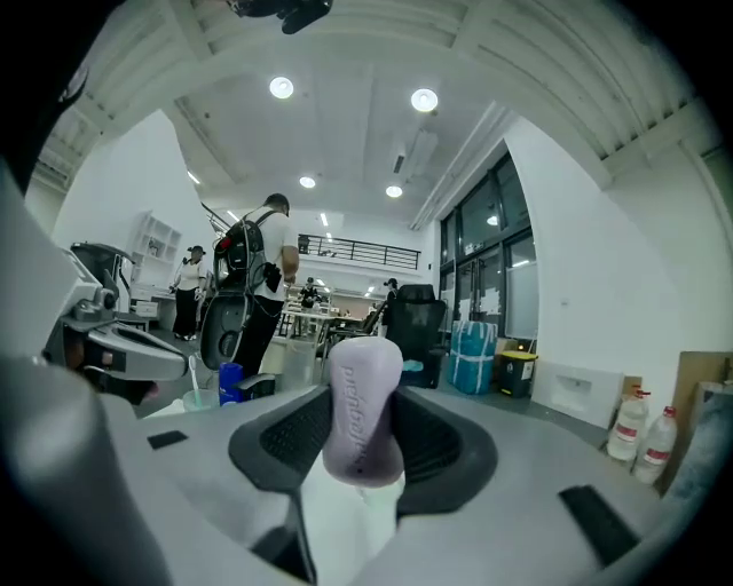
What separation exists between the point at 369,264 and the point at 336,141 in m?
3.69

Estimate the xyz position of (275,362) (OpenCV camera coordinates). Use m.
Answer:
(-1.016, 0.670, 1.716)

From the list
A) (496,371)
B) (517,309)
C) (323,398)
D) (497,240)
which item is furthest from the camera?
(497,240)

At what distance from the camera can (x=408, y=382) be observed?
90.4 cm

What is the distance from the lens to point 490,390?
1797 millimetres

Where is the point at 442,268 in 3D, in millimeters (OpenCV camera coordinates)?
(2185, -964, 4822)

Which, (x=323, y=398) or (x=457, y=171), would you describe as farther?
(x=457, y=171)

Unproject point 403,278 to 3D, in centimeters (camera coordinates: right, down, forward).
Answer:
(120.6, -76.3, 580.0)

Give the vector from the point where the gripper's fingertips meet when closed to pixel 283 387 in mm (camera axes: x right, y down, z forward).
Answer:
(-803, 772, 1359)

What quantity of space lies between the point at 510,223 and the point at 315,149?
196.35 inches

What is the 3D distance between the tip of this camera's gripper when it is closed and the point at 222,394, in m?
0.34

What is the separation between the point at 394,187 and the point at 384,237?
1.83 meters

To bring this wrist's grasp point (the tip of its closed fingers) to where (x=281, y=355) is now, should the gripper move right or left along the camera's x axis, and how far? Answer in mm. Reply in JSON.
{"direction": "left", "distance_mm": 944}

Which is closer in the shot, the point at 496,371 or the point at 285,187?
the point at 496,371

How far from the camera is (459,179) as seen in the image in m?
3.50

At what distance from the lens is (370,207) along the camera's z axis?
5743 millimetres

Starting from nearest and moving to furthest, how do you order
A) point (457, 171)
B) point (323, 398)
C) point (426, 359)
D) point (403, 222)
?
point (323, 398)
point (426, 359)
point (457, 171)
point (403, 222)

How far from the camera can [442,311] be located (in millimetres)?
1309

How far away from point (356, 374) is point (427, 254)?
19.229 feet

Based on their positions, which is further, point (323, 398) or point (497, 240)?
point (497, 240)

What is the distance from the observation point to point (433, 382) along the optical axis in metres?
1.03

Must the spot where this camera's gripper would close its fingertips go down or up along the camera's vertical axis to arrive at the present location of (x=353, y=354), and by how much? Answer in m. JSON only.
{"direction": "up", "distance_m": 0.023}

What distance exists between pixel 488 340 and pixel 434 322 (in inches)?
39.72

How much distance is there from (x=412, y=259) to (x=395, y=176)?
109.41 inches

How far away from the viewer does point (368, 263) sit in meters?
5.59

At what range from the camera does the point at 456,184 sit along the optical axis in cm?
365.8

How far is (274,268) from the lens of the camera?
919 mm
